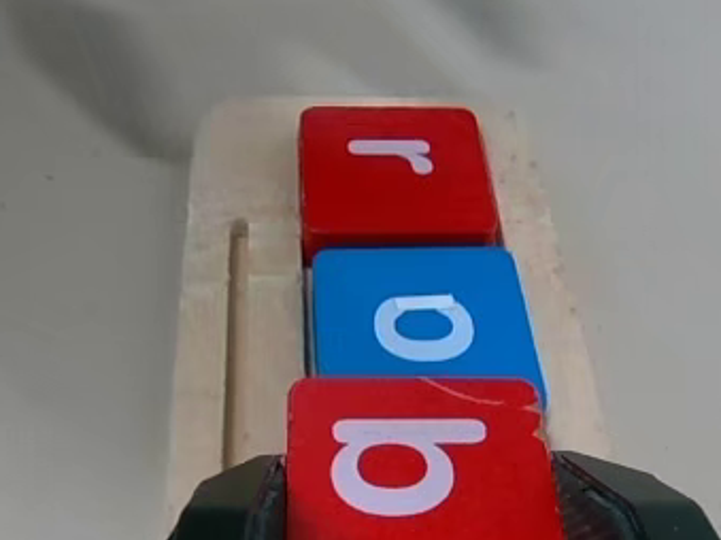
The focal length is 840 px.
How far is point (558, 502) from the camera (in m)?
0.093
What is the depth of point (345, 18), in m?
0.182
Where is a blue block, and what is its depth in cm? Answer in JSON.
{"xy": [400, 311], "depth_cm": 11.5}
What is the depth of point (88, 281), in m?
0.135
